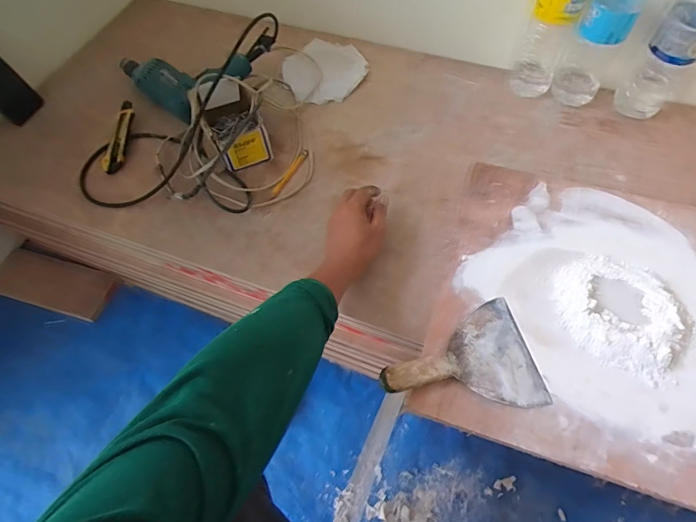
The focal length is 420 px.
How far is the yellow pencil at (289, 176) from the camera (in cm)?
72.3
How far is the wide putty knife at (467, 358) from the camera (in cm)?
52.5
